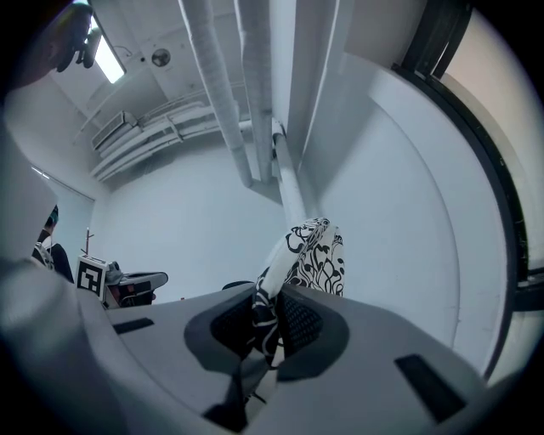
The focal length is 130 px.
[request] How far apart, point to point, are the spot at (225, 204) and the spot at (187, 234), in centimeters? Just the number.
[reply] 48.4
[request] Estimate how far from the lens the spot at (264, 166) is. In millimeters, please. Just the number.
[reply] 1028
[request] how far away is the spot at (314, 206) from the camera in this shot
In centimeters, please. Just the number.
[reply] 87.7
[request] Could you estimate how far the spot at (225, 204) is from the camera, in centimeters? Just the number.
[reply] 120.6
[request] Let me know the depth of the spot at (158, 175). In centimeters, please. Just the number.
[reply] 134.7
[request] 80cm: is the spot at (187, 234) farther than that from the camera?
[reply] Yes.
